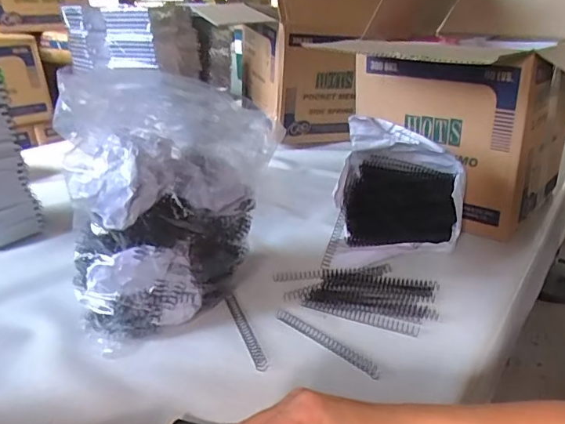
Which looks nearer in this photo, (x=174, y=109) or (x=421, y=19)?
(x=174, y=109)

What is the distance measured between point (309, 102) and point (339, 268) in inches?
23.75

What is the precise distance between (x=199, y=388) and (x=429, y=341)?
9.93 inches

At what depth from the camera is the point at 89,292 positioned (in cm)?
57.4

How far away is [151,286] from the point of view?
0.562 meters

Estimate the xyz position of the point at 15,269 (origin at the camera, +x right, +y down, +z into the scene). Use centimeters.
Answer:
(-37.6, 8.4, 74.2)

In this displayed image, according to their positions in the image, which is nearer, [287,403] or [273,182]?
[287,403]

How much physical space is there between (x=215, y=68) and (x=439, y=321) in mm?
1045

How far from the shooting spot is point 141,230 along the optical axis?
0.538 meters

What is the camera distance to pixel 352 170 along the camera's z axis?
0.736 m

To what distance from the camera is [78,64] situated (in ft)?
3.904

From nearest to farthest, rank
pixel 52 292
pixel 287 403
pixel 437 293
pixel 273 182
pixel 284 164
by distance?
1. pixel 287 403
2. pixel 437 293
3. pixel 52 292
4. pixel 273 182
5. pixel 284 164

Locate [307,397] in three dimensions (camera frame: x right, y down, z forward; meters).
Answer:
(0.017, 0.118, 0.297)

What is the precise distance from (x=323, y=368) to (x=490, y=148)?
40.9 centimetres

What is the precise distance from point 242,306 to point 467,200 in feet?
1.267

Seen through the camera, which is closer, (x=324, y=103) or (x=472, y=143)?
(x=472, y=143)

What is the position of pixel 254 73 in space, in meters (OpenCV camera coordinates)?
(-0.065, -0.350, 1.225)

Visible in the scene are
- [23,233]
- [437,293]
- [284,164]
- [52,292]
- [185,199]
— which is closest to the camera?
[185,199]

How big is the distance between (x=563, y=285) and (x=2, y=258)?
1851 mm

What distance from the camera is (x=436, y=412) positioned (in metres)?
0.316

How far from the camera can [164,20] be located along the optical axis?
1123mm

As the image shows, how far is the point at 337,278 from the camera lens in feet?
2.067

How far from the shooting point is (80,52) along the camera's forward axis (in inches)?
46.47
